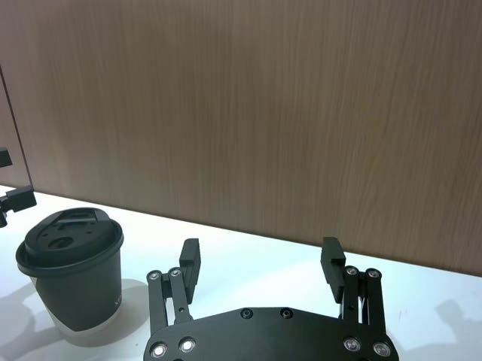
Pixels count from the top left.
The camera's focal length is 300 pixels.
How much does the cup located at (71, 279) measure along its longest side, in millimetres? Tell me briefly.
Around 120 millimetres, longest side.
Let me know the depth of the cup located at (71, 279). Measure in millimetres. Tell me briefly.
247 millimetres.
